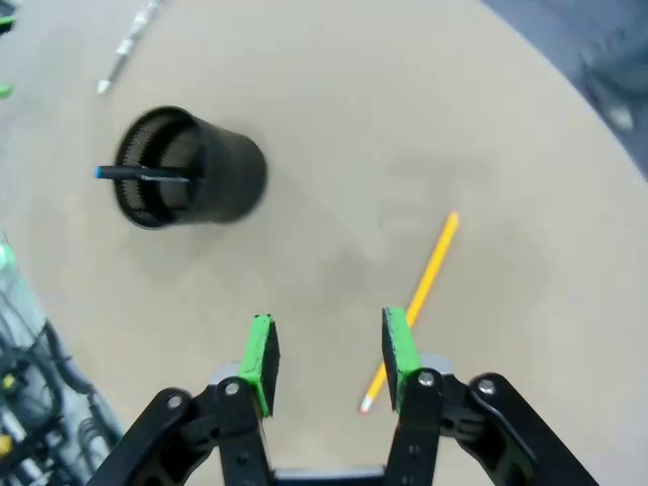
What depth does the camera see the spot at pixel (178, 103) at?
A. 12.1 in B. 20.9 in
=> A.
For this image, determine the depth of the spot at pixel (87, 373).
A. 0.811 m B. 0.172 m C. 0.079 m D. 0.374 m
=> D.
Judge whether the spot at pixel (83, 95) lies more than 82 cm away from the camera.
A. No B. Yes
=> A.
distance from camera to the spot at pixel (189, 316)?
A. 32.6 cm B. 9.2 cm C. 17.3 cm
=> A.
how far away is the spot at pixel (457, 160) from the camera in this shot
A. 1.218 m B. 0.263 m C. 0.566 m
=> B.
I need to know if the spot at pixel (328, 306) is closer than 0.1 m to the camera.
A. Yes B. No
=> B.
